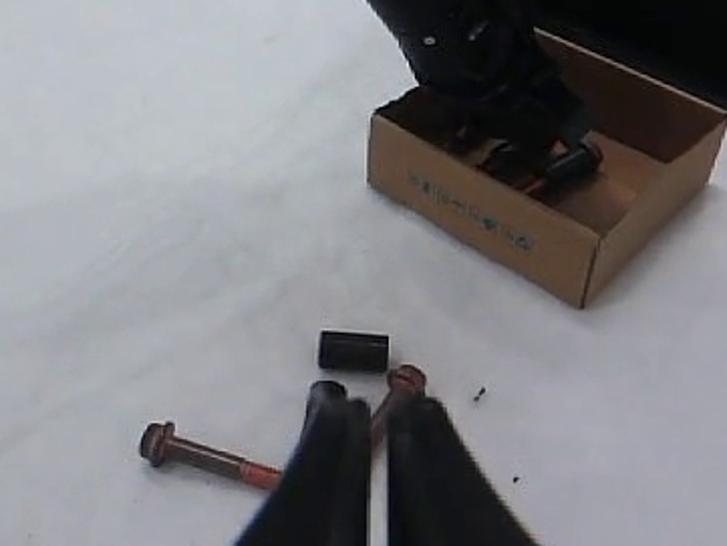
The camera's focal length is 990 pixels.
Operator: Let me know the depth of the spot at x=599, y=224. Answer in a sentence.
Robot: The picture puts the spot at x=599, y=224 at a depth of 0.560 meters.
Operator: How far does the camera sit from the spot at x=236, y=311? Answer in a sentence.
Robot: The distance between the lens and the spot at x=236, y=311 is 0.506 meters.
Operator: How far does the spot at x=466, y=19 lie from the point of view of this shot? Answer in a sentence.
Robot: From the lens, the spot at x=466, y=19 is about 0.460 meters away.
